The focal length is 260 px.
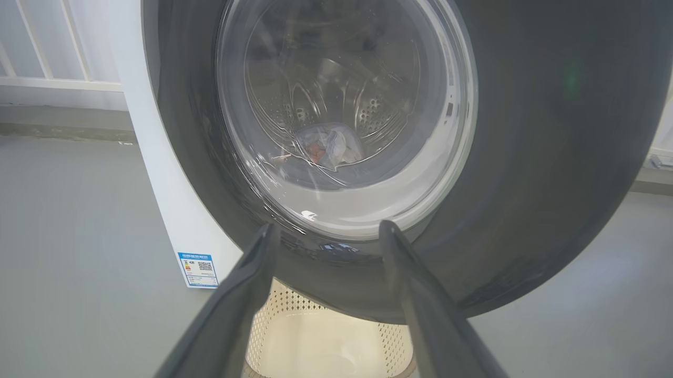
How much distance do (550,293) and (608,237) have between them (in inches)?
19.92

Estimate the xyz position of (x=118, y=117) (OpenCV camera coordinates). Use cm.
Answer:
(-101.3, -29.8, 117.2)

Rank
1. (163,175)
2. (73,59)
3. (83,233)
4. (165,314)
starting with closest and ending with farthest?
1. (163,175)
2. (165,314)
3. (83,233)
4. (73,59)

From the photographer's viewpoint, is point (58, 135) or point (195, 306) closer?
point (195, 306)

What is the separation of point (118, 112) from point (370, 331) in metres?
1.453

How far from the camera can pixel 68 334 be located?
486mm

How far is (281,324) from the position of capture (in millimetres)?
554

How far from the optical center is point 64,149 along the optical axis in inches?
41.58

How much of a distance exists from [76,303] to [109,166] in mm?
643

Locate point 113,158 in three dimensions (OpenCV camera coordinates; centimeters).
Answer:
(-92.0, -9.5, 104.6)

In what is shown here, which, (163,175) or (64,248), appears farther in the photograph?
(64,248)

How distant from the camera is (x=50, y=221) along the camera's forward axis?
2.398 ft

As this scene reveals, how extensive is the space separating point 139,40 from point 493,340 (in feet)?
2.734

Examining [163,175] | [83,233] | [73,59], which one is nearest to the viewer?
[163,175]

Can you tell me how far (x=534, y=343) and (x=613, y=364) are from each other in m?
0.173

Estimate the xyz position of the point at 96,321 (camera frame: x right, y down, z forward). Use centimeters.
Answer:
(-50.3, 29.5, 51.7)

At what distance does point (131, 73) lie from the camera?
0.335 meters

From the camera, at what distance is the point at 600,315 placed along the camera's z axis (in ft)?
2.037

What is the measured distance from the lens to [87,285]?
1.914 ft

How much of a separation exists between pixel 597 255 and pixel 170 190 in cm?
124.6

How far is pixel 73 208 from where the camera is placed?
2.582ft

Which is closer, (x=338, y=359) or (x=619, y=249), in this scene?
(x=338, y=359)

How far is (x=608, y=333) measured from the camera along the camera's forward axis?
57.8cm
